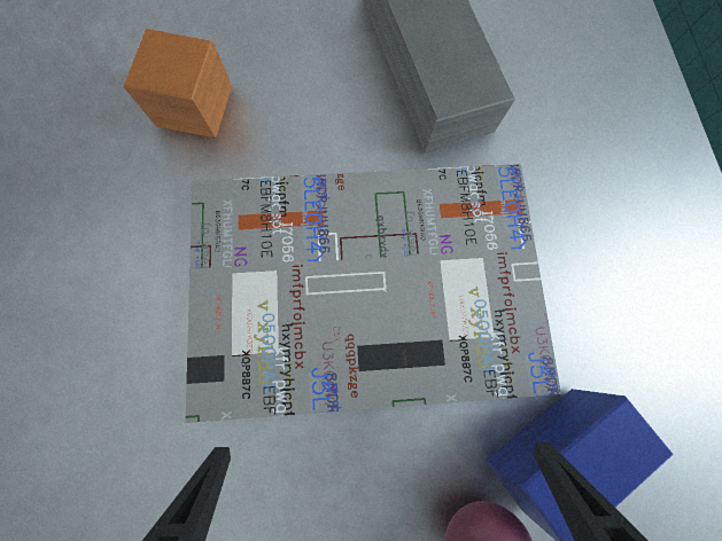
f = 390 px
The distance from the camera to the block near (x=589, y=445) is 0.178 m.
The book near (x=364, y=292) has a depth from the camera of 0.229 m.
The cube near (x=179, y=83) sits 0.223 m from the camera.
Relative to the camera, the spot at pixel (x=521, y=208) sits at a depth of 0.243 m.
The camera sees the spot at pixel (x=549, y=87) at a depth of 0.276 m.
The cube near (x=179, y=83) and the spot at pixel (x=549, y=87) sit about 0.243 m from each other.
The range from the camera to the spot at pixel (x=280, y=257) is 0.232 m.
